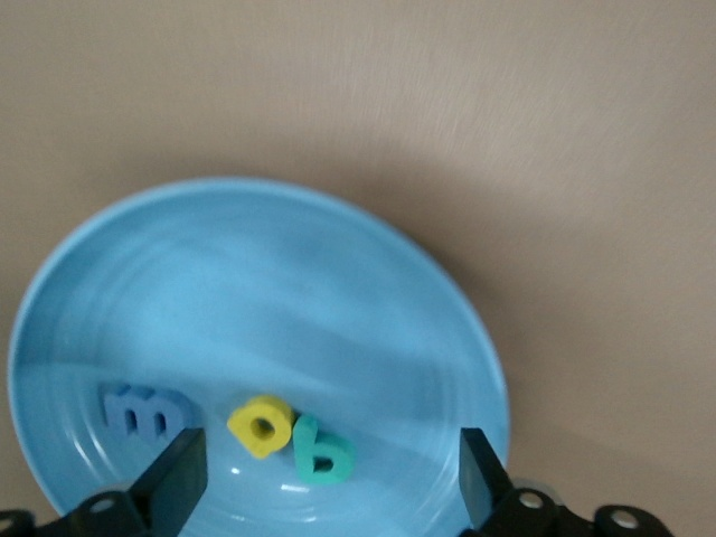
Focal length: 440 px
> How far left or right of the fingertips is the blue plate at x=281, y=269?
My estimate is 2.1 centimetres to the left.
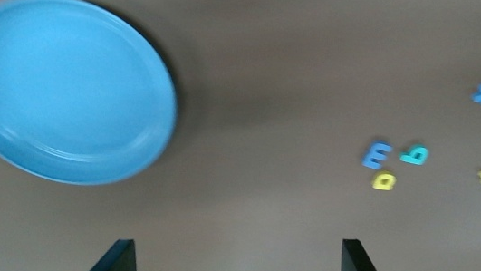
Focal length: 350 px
> How far left or right of the fingertips is the blue plate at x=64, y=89?
My estimate is 18.9 centimetres to the left.
